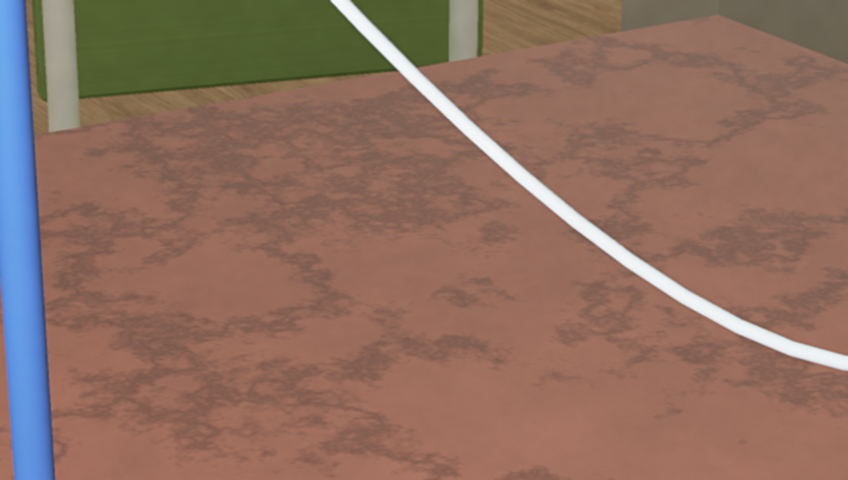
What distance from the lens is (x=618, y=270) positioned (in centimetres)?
106.3

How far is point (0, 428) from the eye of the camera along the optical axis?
90.1cm

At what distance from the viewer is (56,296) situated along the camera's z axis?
1028mm

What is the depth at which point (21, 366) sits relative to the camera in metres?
0.655

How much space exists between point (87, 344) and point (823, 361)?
50.9 centimetres

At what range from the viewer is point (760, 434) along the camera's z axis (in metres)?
0.901

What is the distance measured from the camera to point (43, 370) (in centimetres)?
65.9

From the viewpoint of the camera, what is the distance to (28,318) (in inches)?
25.58

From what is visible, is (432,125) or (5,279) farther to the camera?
(432,125)

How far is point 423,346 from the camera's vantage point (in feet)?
3.213

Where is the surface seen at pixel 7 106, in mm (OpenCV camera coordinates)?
(-119, -38, 624)

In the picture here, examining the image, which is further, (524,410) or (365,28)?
(524,410)

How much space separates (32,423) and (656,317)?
1.366 ft

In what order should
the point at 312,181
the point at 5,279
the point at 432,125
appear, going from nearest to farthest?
the point at 5,279 → the point at 312,181 → the point at 432,125

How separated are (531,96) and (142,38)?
73.6 centimetres

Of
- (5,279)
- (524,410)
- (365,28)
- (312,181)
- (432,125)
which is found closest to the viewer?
(365,28)

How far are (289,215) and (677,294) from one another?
23.47 inches

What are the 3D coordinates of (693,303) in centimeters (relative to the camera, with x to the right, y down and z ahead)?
(6.7, 1.6, 54.6)

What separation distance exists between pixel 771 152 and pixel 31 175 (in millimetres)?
666

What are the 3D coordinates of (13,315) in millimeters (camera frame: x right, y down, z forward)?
(-122, 22, 649)

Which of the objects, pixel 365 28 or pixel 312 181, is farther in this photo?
pixel 312 181

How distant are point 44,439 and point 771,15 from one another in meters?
1.823

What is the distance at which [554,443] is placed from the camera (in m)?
0.892
